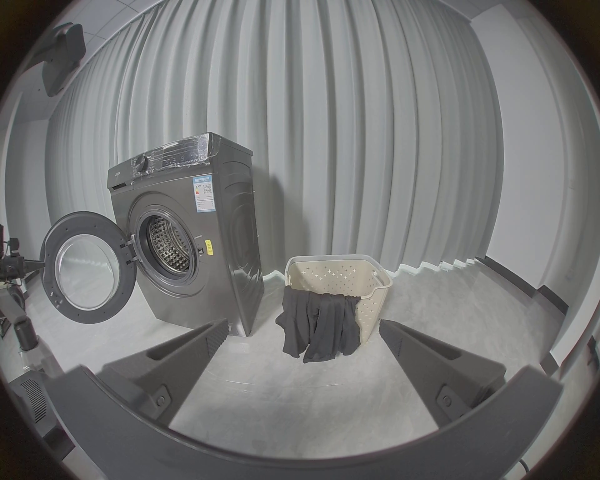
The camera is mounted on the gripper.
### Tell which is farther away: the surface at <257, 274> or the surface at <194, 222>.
surface at <257, 274>

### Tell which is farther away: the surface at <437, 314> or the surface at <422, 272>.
surface at <422, 272>

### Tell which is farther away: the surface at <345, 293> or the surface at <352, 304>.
surface at <345, 293>

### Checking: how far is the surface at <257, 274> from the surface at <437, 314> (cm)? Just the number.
108.9

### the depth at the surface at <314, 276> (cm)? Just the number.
75.4

